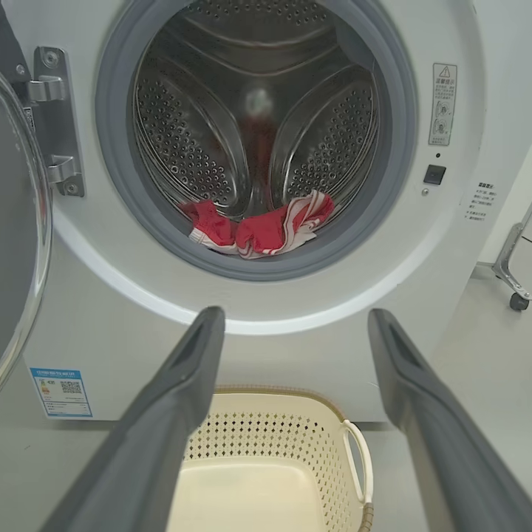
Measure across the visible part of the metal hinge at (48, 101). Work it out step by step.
Physical size ≈ 13.7 cm
Edge pixels: (40, 46), (63, 194)
Size in the image = sqrt((63 - 40)^2 + (194 - 46)^2) = 150 px
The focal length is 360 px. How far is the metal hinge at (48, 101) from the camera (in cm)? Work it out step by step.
Depth = focal length * physical size / size in the image = 360 * 13.7 / 150 = 32.9 cm
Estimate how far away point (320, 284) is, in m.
0.469
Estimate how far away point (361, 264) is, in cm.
45.9
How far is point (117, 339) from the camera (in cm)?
45.4
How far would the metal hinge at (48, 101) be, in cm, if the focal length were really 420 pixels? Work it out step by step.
Depth = focal length * physical size / size in the image = 420 * 13.7 / 150 = 38.4 cm
